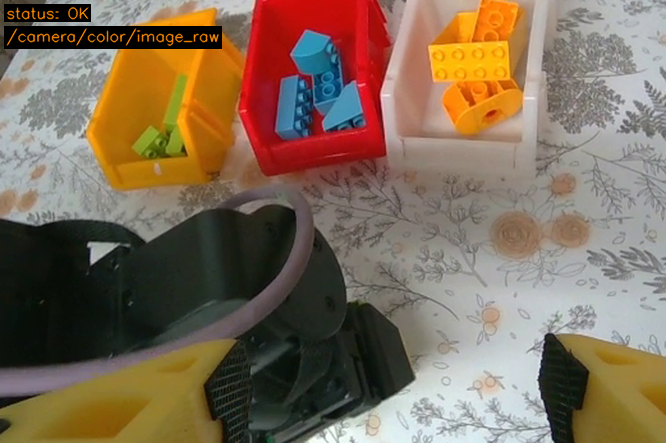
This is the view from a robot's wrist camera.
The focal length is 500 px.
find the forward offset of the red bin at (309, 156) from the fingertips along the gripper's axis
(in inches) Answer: 13.4
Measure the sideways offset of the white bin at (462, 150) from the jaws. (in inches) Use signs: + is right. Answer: +2.3
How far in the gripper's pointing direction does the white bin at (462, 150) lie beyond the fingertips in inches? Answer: 11.6
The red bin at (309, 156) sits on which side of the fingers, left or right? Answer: left
